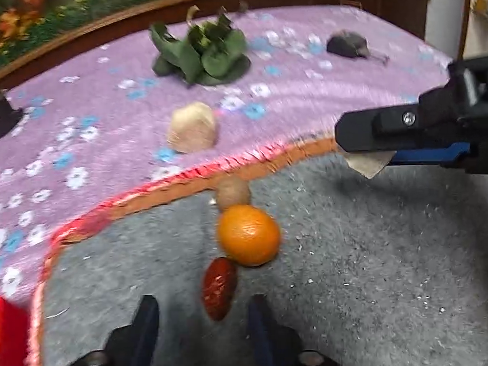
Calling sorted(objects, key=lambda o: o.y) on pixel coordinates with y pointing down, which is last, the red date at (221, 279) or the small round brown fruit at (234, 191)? the red date
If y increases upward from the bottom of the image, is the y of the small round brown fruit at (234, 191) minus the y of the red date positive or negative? positive
